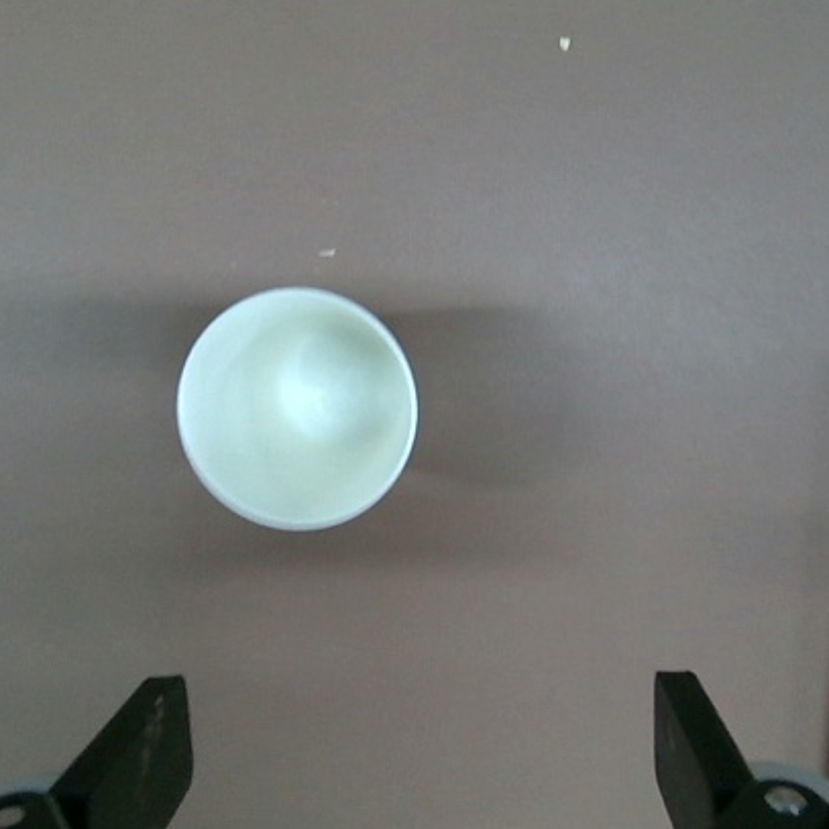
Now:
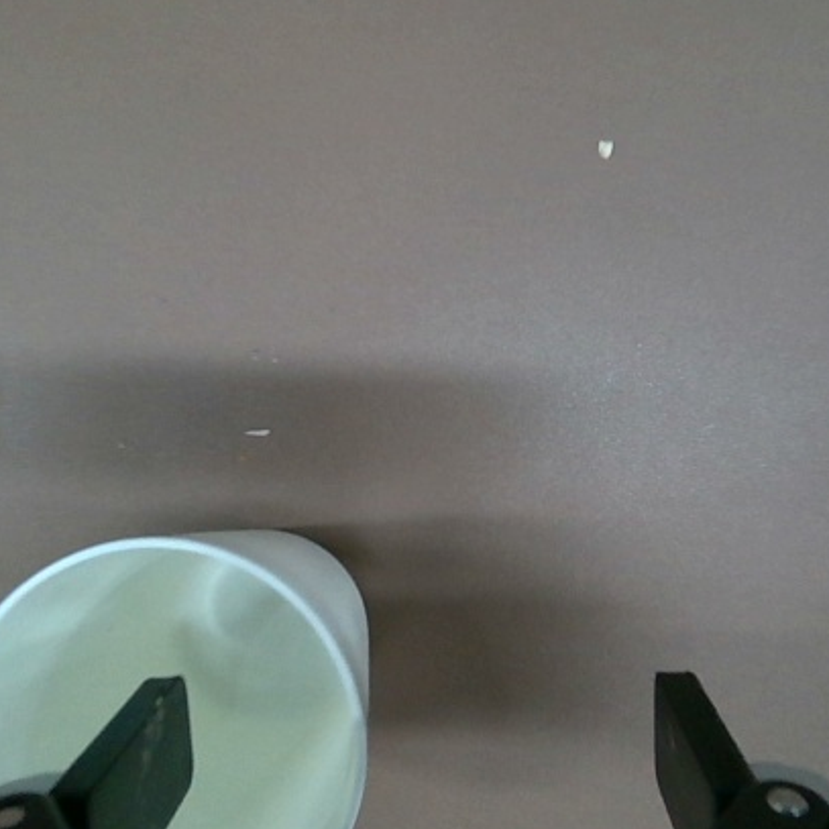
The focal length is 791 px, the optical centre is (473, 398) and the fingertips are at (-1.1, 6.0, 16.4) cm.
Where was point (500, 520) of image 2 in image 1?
[494, 307]
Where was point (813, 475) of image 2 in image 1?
[708, 272]
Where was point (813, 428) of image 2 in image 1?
[709, 240]
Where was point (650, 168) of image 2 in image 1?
[598, 56]
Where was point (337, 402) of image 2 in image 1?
[380, 229]
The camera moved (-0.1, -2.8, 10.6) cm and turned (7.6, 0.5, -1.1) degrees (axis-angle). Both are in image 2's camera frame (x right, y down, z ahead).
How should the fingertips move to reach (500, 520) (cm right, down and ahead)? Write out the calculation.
In image 1: (494, 307)
Lens distortion: small
Without the rotation = (494, 307) rotated by (-7.6, -0.5, 1.1) degrees = (488, 413)
Parallax in y = 413 − 520 = -107 px
Pixels from centre = 413 − 398 = 15 px
Depth = (focal length × move down − pixels from centre × move ahead) ÷ parallax = (791 × (-2.8) − 15 × 10.6) ÷ (-107) = (-2214.8 − 159) ÷ (-107) = -2373.8 ÷ (-107) = 22.2 cm
Right of the camera = (x − centre x) × depth ÷ focal length = (500 − 473) × 22.2 ÷ 791 = 0.8 cm
Down from the camera = (y − centre y) × depth ÷ focal length = (520 − 398) × 22.2 ÷ 791 = 3.4 cm
From the fingertips = (right, down, depth) − fingertips = (0.8, 3.4, 22.2) − (-1.1, 6.0, 16.4) = (1.9, -2.6, 5.8) cm
If I closed now, would that point be between the fingertips? no
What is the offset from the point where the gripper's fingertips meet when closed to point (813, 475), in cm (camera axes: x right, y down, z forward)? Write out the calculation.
In image 1: (708, 272)
Lens distortion: small
Without the rotation = (708, 272) rotated by (-7.6, -0.5, 1.1) degrees = (699, 383)
Parallax in x = 699 − 813 = -114 px
Pixels from centre = 699 − 473 = 226 px
Depth = (focal length × move right − pixels from centre × move ahead) ÷ parallax = (791 × (-0.1) − 226 × 10.6) ÷ (-114) = (-79.1 − 2395.6) ÷ (-114) = -2474.7 ÷ (-114) = 21.7 cm
Right of the camera = (x − centre x) × depth ÷ focal length = (813 − 473) × 21.7 ÷ 791 = 9.3 cm
Down from the camera = (y − centre y) × depth ÷ focal length = (475 − 398) × 21.7 ÷ 791 = 2.1 cm
From the fingertips = (right, down, depth) − fingertips = (9.3, 2.1, 21.7) − (-1.1, 6.0, 16.4) = (10.4, -3.9, 5.3) cm
If I closed now, would that point be between the fingertips? no
